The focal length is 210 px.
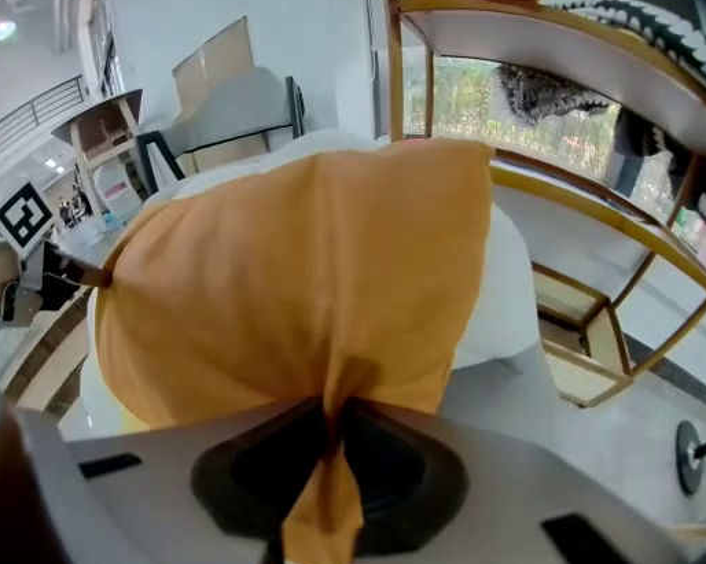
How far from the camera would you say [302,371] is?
3.93 inches

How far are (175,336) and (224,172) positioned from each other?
1.243 feet

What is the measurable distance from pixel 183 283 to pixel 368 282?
0.106m

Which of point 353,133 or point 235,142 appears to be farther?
point 235,142

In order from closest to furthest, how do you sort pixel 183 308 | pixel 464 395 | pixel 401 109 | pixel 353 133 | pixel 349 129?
pixel 183 308 → pixel 464 395 → pixel 401 109 → pixel 353 133 → pixel 349 129

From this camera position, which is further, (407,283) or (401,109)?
(401,109)

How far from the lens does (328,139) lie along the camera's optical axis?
0.947 ft

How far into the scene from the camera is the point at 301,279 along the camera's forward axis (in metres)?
0.104

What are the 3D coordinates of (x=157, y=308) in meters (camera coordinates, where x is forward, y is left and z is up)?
(0.096, 0.121, -0.014)

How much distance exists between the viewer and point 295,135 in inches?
17.17

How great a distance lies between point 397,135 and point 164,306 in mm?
351

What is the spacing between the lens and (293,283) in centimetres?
10.3

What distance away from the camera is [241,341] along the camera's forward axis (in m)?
0.099

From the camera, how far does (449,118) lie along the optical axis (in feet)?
2.059

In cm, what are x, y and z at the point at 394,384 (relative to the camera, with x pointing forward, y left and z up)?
(10.3, -2.3, -5.5)

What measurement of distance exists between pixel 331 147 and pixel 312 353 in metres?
0.291

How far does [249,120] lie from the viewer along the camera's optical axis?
59.9cm
